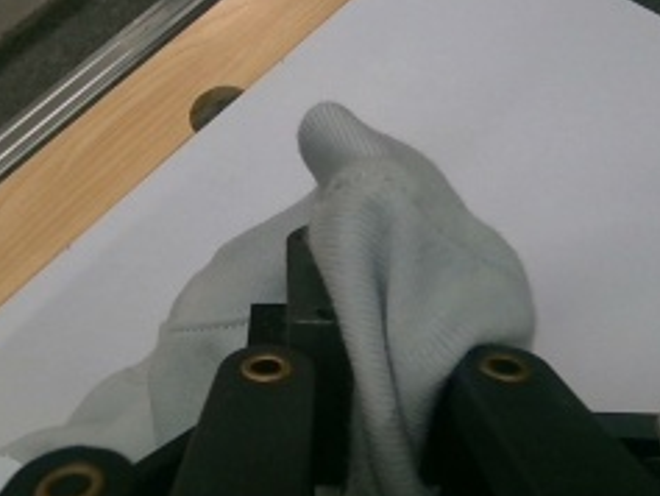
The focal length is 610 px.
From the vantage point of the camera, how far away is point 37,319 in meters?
0.37

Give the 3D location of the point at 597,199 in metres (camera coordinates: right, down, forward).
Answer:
(0.162, -0.030, 0.379)

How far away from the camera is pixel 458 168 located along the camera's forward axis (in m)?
0.39

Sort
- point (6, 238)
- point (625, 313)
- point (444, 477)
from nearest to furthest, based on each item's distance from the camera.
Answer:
point (444, 477)
point (625, 313)
point (6, 238)

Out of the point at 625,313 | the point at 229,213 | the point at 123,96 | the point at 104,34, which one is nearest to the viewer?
the point at 625,313

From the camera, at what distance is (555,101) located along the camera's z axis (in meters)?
0.41

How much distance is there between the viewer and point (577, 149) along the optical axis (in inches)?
15.47

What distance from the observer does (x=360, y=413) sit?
84 millimetres

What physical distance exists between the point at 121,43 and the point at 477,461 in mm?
1309

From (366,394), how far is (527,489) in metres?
0.03

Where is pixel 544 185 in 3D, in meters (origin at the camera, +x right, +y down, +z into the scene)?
(0.132, -0.039, 0.385)

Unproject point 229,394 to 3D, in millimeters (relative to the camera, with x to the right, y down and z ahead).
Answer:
(-12, 17, 70)

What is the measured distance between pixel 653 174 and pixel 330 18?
242 mm

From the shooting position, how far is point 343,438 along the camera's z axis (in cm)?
8.8

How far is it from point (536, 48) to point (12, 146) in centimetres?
104.4

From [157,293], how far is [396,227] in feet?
1.02

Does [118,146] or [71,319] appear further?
[118,146]

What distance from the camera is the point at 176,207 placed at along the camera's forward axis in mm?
395

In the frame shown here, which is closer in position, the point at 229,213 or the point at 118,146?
the point at 229,213

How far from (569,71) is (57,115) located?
3.389 feet

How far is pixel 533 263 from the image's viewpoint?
0.37 m

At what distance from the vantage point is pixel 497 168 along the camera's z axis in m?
0.39
